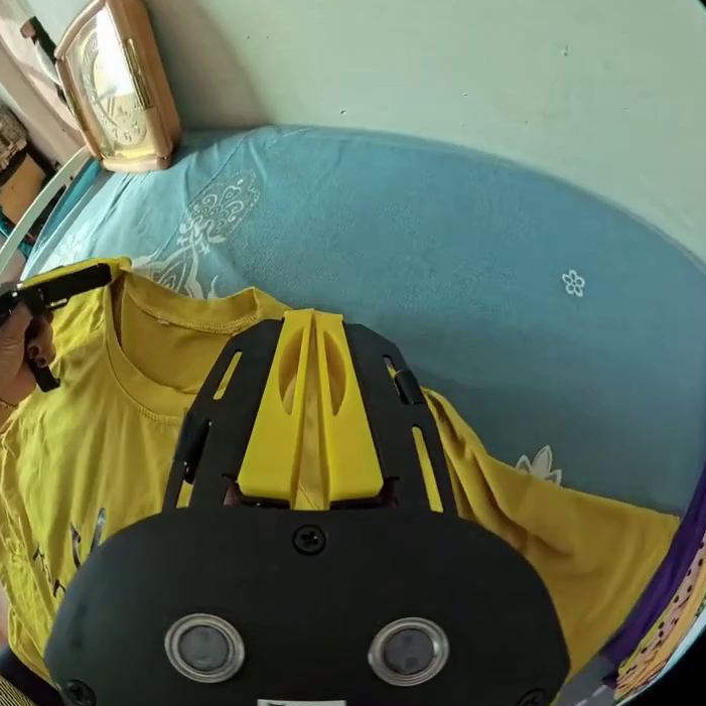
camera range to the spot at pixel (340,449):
7.1 cm
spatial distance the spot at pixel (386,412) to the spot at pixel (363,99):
38.2 cm
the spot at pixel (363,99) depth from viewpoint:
26.9 cm
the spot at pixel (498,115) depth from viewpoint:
22.0 cm
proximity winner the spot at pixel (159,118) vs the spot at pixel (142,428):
the spot at pixel (142,428)
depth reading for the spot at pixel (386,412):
8.1 cm
